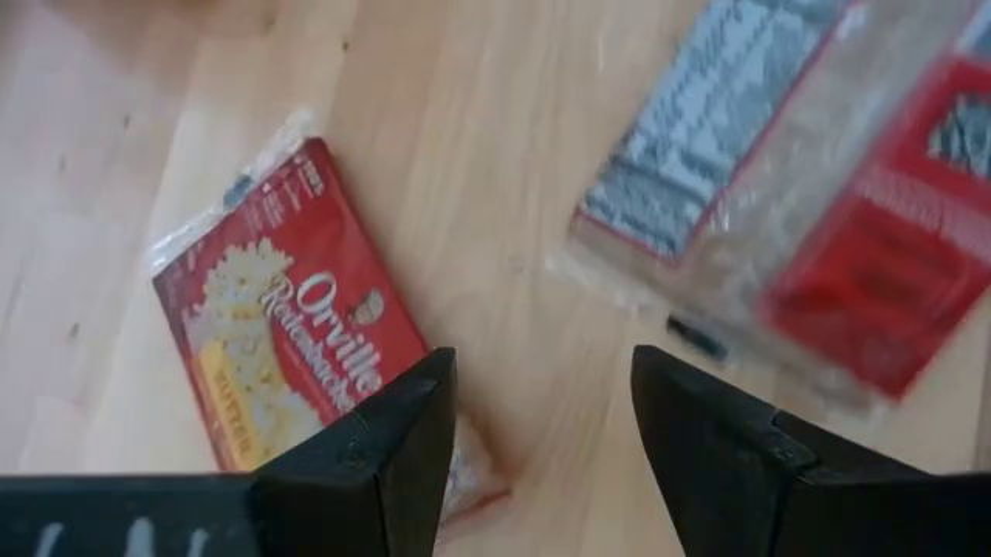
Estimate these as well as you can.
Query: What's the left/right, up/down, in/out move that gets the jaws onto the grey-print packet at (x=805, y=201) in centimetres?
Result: right by 7.7; up by 2.9; forward by 4.5
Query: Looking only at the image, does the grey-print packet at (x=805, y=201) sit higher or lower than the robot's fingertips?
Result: higher
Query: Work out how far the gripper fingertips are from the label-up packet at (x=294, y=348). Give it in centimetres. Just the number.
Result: 11.8
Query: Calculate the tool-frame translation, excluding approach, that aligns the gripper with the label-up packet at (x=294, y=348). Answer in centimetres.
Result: left by 8.8; down by 3.2
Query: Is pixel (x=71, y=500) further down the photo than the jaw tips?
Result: yes
